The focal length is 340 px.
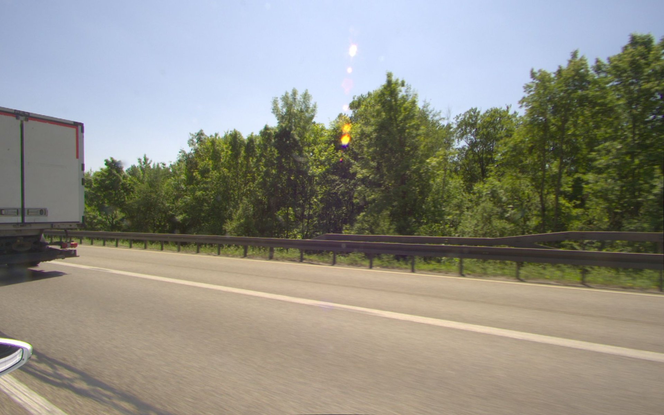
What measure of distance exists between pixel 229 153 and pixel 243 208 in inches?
210

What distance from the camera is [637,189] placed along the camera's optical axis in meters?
13.2

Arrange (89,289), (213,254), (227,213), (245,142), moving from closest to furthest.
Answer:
(89,289) < (213,254) < (245,142) < (227,213)

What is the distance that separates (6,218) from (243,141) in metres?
17.2

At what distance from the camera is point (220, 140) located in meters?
30.2

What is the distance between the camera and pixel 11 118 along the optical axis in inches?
304

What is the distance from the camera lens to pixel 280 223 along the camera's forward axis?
26.1m

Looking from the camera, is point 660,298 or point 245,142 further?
point 245,142

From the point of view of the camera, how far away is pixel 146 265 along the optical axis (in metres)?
10.4

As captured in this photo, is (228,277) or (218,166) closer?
(228,277)

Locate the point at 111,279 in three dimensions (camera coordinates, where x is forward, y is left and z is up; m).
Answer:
(7.95, 5.17, -1.49)

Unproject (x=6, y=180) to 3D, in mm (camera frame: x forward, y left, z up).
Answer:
(7615, 7314, 716)

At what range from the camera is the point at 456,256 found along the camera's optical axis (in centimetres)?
881

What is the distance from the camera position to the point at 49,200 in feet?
27.2

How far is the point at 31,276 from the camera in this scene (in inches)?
330

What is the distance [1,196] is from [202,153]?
931 inches

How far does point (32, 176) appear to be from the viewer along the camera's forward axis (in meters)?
7.56

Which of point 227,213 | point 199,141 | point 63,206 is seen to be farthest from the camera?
point 199,141

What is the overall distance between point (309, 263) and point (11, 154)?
777 cm

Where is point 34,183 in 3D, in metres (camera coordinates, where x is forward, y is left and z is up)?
(8.08, 7.08, 0.68)

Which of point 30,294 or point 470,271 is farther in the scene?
point 470,271

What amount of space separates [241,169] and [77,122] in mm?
16545

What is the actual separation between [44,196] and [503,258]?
426 inches
